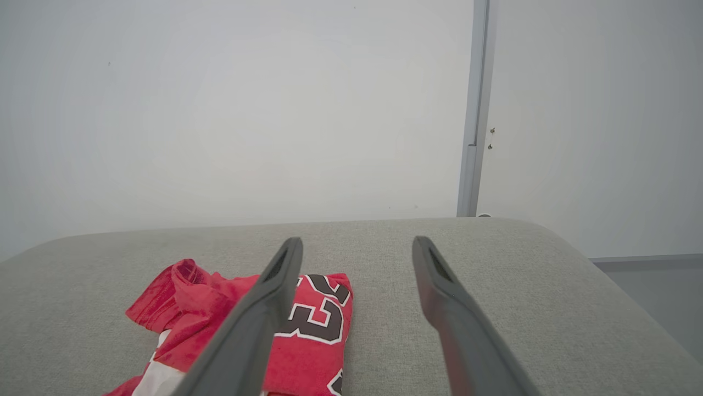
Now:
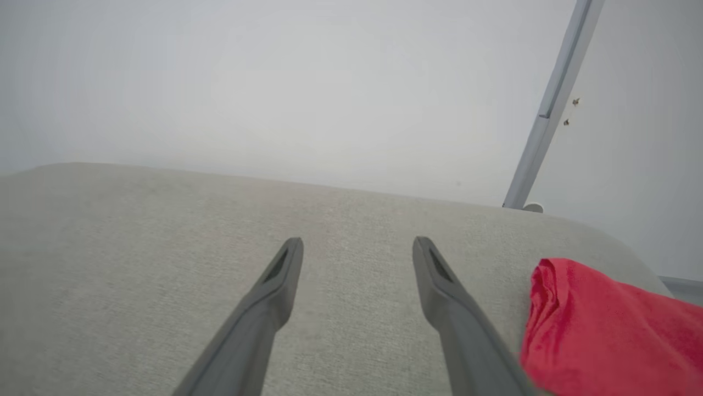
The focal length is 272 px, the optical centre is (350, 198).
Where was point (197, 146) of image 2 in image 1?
[191, 208]
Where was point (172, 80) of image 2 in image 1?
[168, 155]
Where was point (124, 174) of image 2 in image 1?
[133, 236]
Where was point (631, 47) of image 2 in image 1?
[521, 86]
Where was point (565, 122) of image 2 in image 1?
[489, 146]
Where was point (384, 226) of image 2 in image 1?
[359, 241]
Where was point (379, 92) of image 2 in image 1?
[342, 143]
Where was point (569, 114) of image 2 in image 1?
[490, 140]
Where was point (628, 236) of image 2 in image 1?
[569, 230]
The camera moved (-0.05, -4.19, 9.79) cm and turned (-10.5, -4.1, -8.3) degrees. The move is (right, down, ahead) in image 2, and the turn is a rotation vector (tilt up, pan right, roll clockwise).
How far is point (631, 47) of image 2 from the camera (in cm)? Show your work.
In image 1: (521, 86)
Lens distortion: too large to triangulate
Depth ≈ 42.7 cm
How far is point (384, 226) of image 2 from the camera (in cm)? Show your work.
In image 1: (359, 241)
Lens distortion: small
Without the rotation = (359, 241) rotated by (10.5, 4.1, 8.3) degrees = (376, 193)
Parallax in y = 193 - 226 = -33 px
Pixels from centre = 193 - 198 = -5 px
Depth = (focal length × move down - pixels from centre × move ahead) / parallax = (272 × (-4.19) - (-5) × 9.79) / (-33) = (-1139.68 - (-48.95)) / (-33) = -1090.73 / (-33) = 33.1 cm
